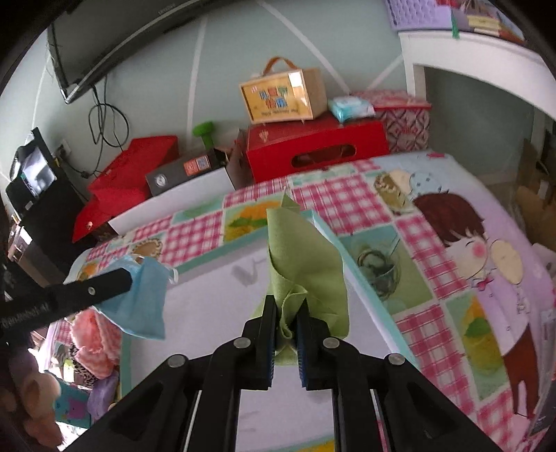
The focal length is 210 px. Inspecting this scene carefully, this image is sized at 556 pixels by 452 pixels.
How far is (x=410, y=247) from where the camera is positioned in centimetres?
22.3

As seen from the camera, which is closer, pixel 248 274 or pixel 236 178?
pixel 248 274

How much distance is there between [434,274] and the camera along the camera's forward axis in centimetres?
18.9

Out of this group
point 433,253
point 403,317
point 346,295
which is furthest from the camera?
point 433,253

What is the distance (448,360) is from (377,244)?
15.9 centimetres

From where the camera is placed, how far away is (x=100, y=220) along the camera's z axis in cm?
49.5

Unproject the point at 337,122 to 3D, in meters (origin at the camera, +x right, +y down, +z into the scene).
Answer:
(0.134, -0.296, 0.442)

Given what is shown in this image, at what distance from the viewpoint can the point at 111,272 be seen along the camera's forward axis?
123 mm

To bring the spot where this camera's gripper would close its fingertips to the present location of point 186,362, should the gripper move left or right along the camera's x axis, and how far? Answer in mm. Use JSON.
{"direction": "left", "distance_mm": 37}

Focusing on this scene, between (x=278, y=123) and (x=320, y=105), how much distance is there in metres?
0.129

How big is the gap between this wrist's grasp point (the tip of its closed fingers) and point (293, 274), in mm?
25

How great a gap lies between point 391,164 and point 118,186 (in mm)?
631

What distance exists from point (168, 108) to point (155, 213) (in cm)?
39.7

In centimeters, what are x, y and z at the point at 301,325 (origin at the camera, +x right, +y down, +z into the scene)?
(0.9, 3.7, 9.4)

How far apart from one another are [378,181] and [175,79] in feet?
2.229

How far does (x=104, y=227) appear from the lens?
2.036 ft

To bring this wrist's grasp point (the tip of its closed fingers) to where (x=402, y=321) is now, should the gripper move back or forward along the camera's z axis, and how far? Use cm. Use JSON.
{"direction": "forward", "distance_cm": 4.3}

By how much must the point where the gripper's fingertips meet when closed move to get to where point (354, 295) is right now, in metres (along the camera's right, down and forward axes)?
(0.072, 0.014, 0.073)

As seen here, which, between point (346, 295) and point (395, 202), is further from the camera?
point (395, 202)

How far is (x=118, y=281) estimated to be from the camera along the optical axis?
124 millimetres

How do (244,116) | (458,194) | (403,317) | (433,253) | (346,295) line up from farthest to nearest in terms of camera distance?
(244,116) → (458,194) → (433,253) → (403,317) → (346,295)

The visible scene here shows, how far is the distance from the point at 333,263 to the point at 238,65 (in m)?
0.682

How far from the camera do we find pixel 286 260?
0.373 ft

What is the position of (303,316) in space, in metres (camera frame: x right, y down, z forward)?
(0.011, 0.035, 0.100)

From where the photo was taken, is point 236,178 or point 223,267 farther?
point 236,178

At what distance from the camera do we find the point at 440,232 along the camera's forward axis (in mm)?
220

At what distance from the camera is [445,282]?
178 millimetres
